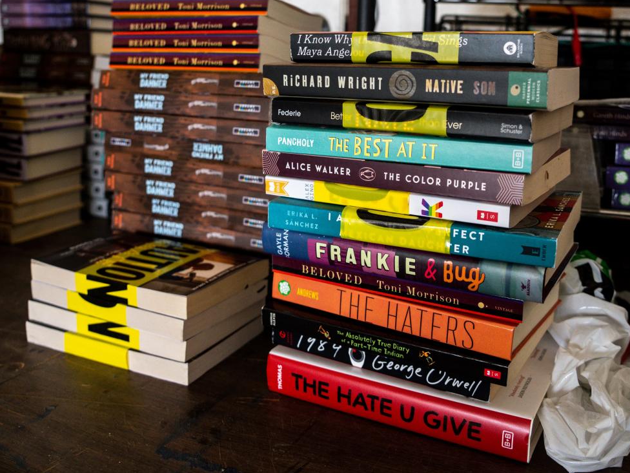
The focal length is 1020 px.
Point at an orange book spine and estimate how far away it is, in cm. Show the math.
Position in the image: (397, 315)
Edges: (274, 283), (510, 343)
Apparent size = sqrt((510 - 274)**2 + (343 - 283)**2) = 244 px
Real size ~ 17.4 cm
Distance from the camera = focal length * real size / apparent size = 1020 * 17.4 / 244 = 72.7 cm
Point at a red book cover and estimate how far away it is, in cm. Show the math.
Position in the image: (423, 402)
Edges: (269, 378), (536, 415)
Apparent size = sqrt((536 - 269)**2 + (415 - 378)**2) = 270 px
Real size ~ 19.2 cm
Distance from the camera = focal length * real size / apparent size = 1020 * 19.2 / 270 = 72.5 cm
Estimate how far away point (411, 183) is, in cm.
71.2
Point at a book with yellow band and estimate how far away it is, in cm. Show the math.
Position in the image: (438, 232)
Edges: (267, 220), (573, 236)
Apparent size = sqrt((573 - 267)**2 + (236 - 220)**2) = 306 px
Real size ~ 21.6 cm
Distance from the camera = focal length * real size / apparent size = 1020 * 21.6 / 306 = 72.0 cm
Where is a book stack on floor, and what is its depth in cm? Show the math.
Position in the image: (419, 228)
Edges: (412, 35), (428, 433)
Apparent size = sqrt((428 - 412)**2 + (433 - 35)**2) = 398 px
Real size ~ 28.0 cm
Distance from the camera = focal length * real size / apparent size = 1020 * 28.0 / 398 = 71.8 cm
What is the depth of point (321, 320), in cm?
75.7
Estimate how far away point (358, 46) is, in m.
0.720
